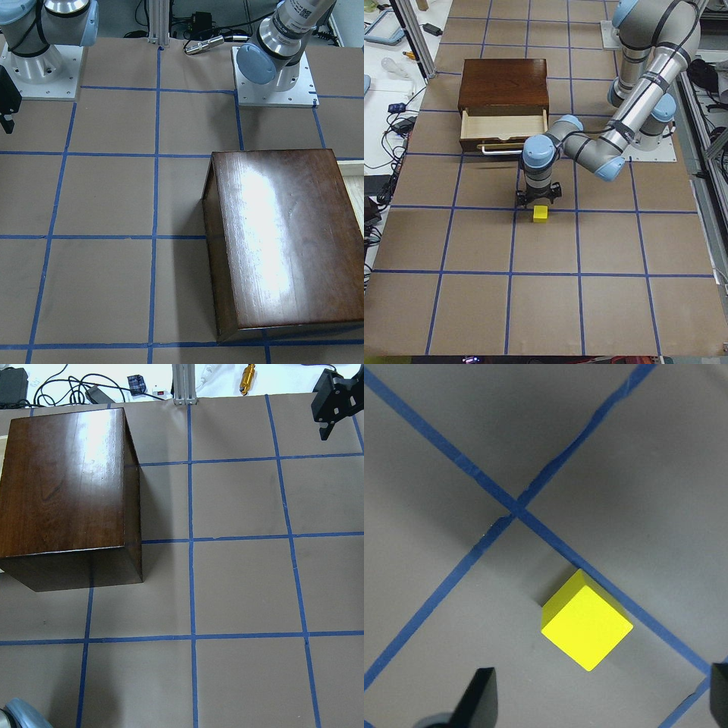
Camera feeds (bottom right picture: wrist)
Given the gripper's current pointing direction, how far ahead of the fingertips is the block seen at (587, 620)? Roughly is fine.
The block seen at (587, 620): 4 in.
